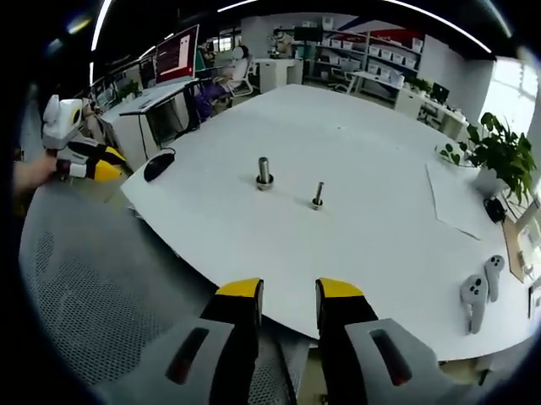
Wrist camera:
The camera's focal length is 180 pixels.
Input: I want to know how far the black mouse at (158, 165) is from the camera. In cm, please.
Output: It's about 41.5 cm away.
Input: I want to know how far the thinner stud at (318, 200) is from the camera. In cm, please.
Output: It's about 32.2 cm away.
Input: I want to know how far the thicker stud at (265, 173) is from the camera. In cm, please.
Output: It's about 34.2 cm away.
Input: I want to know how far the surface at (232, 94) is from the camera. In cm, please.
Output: It's about 202.5 cm away.
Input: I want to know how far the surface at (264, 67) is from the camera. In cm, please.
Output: It's about 291.3 cm away.
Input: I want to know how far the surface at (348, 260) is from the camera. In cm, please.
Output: It's about 26.5 cm away.
